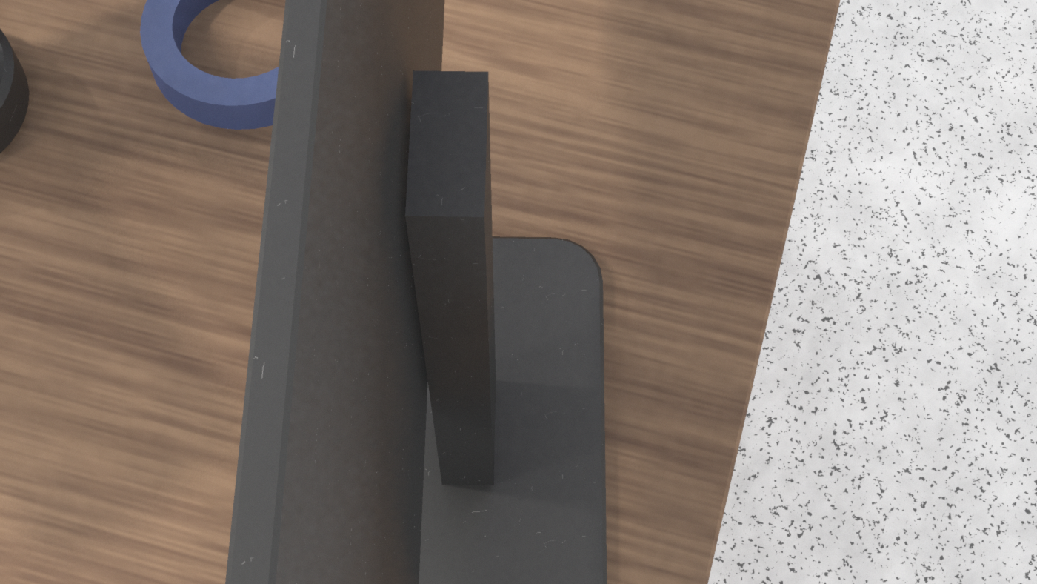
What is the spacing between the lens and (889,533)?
1.463 metres

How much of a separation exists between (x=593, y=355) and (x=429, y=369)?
0.578 feet

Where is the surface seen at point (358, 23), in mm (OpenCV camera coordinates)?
(-37, -62, 332)

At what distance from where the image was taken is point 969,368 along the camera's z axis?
1.542m

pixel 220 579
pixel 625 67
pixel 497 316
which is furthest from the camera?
pixel 625 67

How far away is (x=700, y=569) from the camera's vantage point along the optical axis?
2.262 feet

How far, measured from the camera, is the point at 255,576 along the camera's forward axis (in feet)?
0.747

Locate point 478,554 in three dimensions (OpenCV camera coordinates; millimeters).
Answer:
(-19, 125, 682)

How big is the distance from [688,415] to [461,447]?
0.135 m

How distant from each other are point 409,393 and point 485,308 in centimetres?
4.2

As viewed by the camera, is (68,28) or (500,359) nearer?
(500,359)

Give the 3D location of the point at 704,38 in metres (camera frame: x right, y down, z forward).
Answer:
(0.107, -0.145, 0.824)

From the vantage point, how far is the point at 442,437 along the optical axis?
63.7cm

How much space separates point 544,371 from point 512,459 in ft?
0.160

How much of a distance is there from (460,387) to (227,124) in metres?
0.282

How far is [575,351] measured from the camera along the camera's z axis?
0.728 m

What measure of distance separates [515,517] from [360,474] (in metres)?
0.349

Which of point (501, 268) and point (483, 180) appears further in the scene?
point (501, 268)

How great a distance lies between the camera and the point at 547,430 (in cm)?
70.9

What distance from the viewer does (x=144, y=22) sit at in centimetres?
79.7

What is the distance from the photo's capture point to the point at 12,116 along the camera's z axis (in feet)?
2.554

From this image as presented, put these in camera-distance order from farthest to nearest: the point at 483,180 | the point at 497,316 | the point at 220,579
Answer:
the point at 497,316 > the point at 220,579 > the point at 483,180
